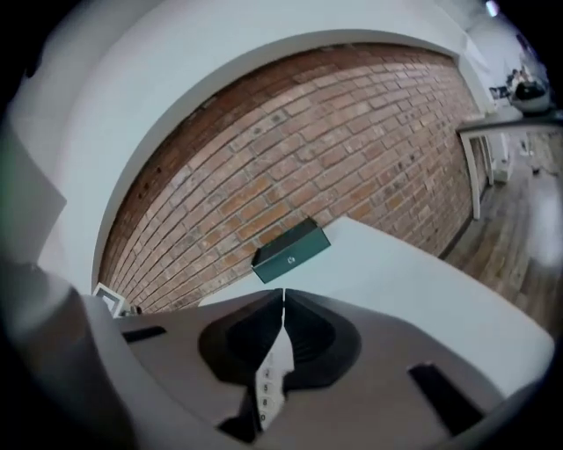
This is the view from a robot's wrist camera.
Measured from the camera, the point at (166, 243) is 53.8 cm away.
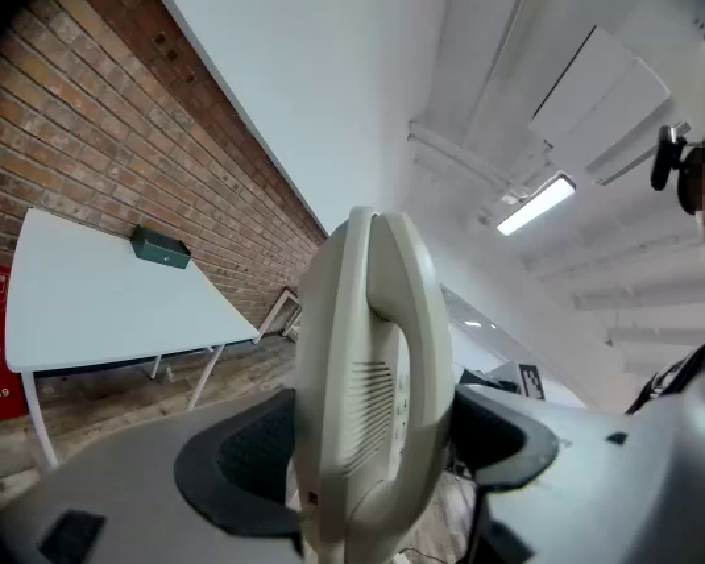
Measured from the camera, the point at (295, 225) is 164.9 cm away.
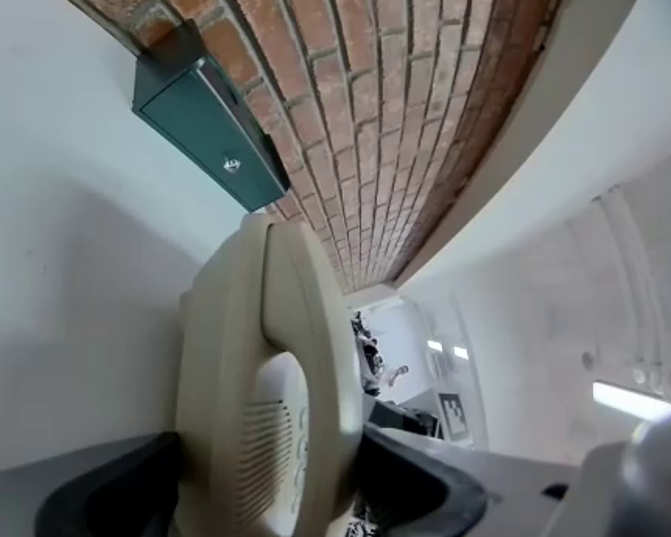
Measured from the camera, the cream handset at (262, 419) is 8.0 cm away.
